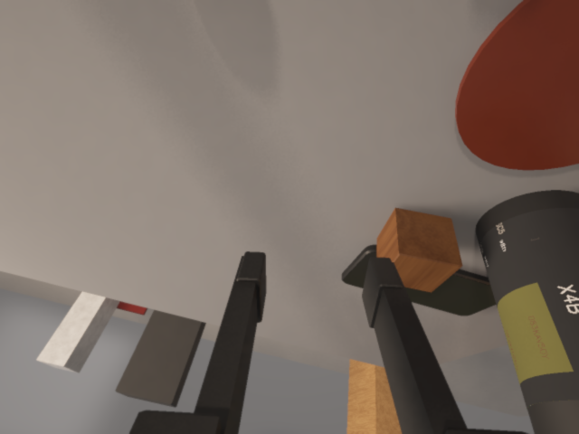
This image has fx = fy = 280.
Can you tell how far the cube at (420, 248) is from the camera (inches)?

7.6 in

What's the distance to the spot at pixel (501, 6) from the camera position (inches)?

4.6 in

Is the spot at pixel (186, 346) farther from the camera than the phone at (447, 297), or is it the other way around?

the spot at pixel (186, 346)

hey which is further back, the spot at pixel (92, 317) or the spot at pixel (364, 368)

the spot at pixel (92, 317)

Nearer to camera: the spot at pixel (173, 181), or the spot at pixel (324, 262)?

the spot at pixel (173, 181)

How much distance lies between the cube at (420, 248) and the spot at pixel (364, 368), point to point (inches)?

70.0 in

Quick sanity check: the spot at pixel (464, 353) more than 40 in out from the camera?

no

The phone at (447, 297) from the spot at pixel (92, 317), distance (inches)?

102.8 in

